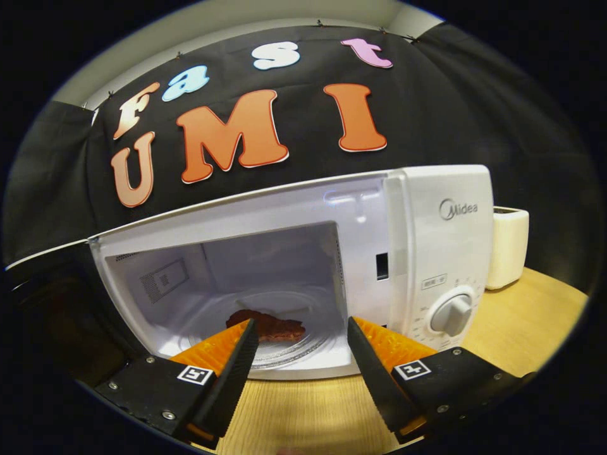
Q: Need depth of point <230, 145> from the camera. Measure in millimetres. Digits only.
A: 536
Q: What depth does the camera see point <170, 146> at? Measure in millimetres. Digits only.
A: 526
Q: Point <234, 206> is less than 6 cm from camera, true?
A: No.
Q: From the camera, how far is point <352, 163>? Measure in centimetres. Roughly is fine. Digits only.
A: 55
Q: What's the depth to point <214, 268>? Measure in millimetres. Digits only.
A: 426
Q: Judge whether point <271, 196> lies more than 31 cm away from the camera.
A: No.
